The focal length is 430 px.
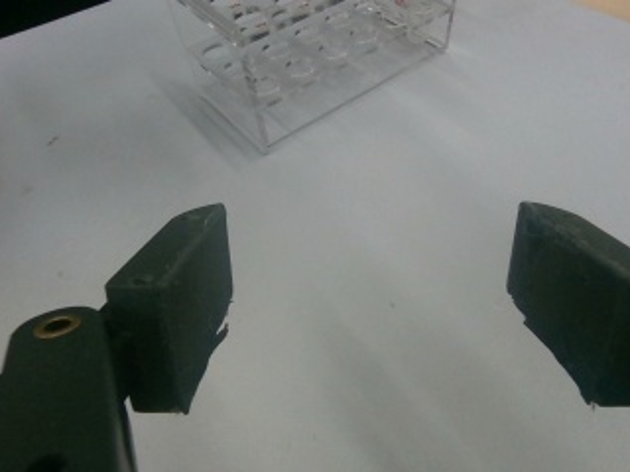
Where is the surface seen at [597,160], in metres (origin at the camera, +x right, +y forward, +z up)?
(0.154, 0.223, 0.041)

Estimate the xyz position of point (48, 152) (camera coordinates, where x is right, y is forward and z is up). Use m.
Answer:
(-0.162, 0.269, 0.051)

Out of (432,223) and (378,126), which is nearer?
(432,223)

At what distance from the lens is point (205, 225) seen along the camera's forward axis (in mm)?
91

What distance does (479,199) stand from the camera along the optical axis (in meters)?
0.216

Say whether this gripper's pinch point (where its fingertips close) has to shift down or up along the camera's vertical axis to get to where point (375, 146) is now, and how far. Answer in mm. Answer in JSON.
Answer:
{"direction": "up", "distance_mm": 58}

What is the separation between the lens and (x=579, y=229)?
0.083 meters

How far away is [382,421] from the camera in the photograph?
0.160 metres

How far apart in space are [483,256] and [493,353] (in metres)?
0.047

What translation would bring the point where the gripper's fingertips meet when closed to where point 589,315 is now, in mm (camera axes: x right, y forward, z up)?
(34, -37, -8)

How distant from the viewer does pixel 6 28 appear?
38.4 centimetres

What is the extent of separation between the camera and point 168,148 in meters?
0.261

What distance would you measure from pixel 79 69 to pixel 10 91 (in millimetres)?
47

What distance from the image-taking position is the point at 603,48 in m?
0.280

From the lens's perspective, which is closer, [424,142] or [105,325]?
[105,325]

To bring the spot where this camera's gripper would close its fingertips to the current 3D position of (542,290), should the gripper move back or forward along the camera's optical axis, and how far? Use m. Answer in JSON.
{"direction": "back", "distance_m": 0.024}

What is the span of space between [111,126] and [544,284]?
10.73 inches

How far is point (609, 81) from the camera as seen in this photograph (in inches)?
10.21

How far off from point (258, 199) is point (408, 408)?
12.8cm

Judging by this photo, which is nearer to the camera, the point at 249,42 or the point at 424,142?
the point at 249,42

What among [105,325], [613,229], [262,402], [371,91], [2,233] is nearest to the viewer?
[105,325]

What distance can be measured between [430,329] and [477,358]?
2.2cm

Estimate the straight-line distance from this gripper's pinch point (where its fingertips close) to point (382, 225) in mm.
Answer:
104

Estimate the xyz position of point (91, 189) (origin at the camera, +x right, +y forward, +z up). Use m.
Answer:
(-0.125, 0.247, 0.026)

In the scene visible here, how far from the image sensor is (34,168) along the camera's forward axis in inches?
10.31

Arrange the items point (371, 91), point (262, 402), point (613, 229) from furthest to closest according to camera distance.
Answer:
point (371, 91)
point (613, 229)
point (262, 402)

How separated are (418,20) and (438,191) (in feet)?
0.412
